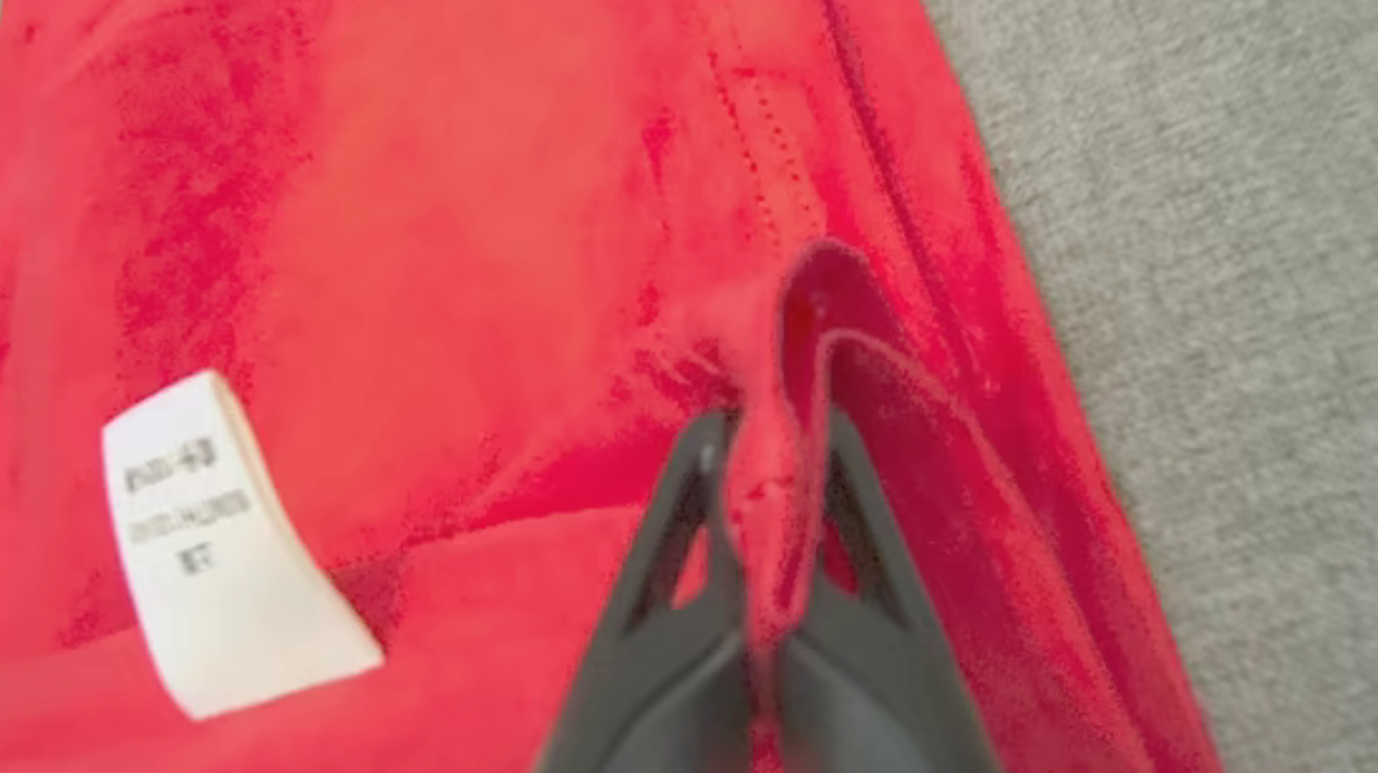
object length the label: 0.032 m
